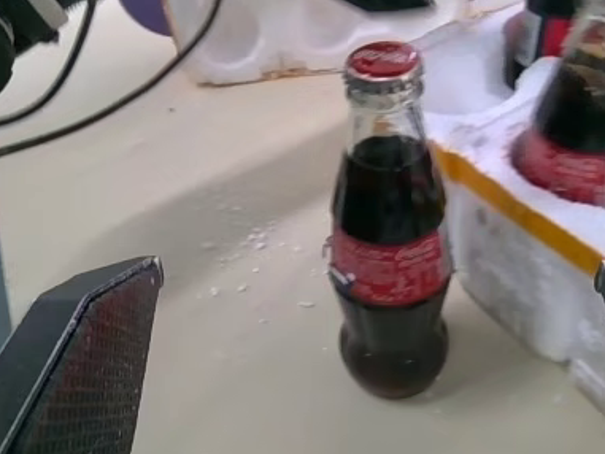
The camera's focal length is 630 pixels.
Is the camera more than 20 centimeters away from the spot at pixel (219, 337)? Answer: Yep.
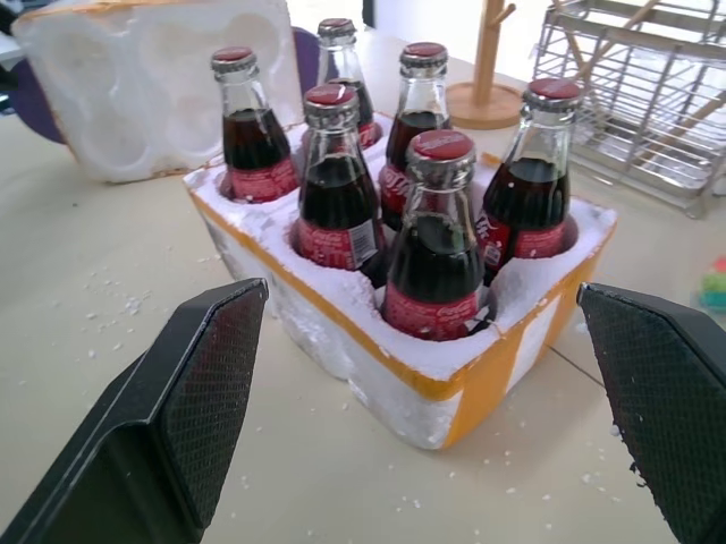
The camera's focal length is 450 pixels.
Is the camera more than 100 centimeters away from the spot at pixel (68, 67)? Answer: Nope.
